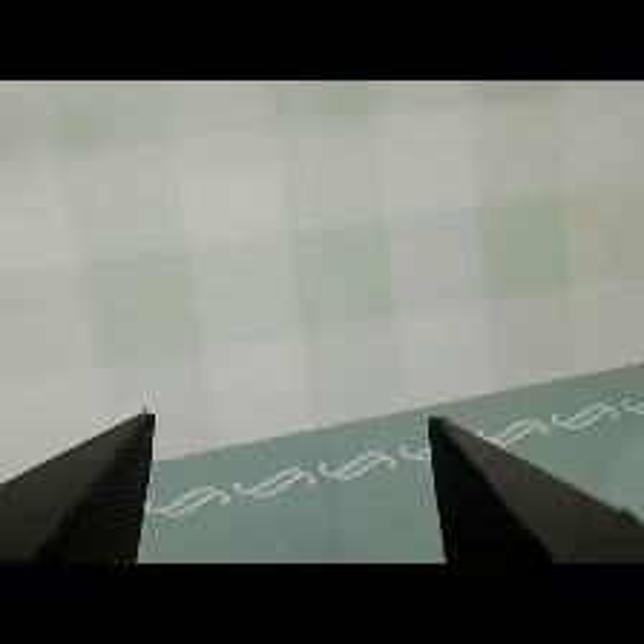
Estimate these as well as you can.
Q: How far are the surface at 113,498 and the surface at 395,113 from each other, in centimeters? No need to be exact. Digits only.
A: 21
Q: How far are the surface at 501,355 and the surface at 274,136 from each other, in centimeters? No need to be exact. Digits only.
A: 13
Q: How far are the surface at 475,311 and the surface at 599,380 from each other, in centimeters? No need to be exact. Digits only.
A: 7
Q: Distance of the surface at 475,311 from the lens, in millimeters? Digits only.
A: 290
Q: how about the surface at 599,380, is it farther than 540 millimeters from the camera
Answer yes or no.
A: No
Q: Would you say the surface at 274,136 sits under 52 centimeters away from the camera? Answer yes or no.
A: Yes
